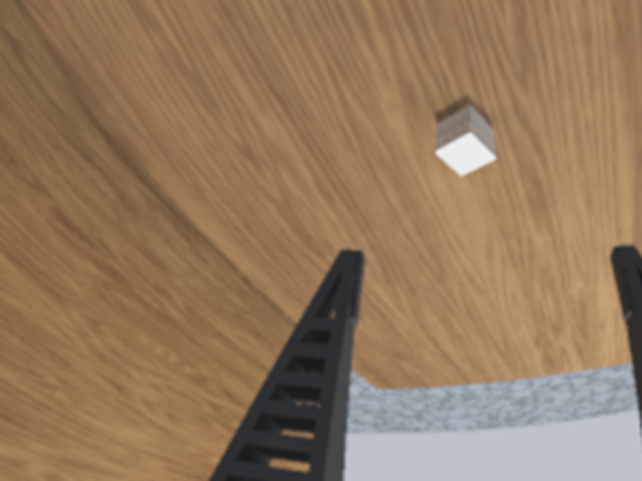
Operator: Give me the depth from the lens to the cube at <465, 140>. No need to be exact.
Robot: 37 centimeters
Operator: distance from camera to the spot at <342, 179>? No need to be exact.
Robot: 49 centimeters
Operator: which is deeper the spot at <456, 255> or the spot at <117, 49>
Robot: the spot at <456, 255>
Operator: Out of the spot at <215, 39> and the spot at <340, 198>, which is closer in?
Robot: the spot at <215, 39>
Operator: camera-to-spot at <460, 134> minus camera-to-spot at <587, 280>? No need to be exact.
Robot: -20 centimeters
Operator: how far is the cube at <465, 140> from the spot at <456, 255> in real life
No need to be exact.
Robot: 22 centimeters
